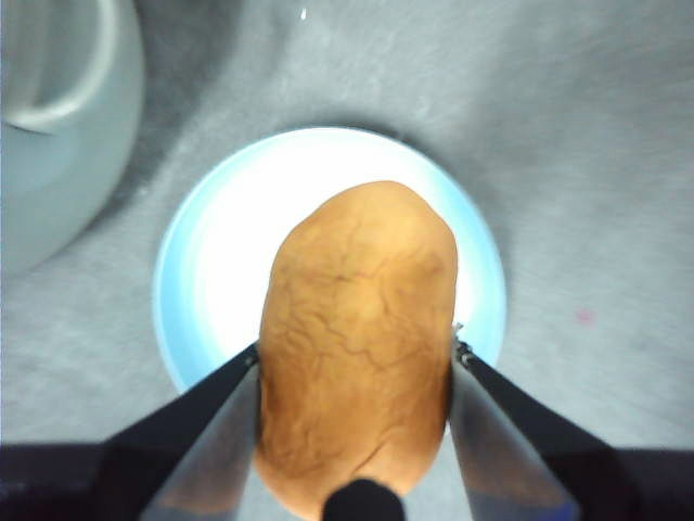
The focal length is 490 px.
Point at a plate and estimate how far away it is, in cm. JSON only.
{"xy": [230, 227], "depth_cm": 29.3}
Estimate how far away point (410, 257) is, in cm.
11.1
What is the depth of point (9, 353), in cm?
31.5
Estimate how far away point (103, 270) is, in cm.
30.8
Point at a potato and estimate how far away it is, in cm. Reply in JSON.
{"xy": [355, 344], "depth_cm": 10.4}
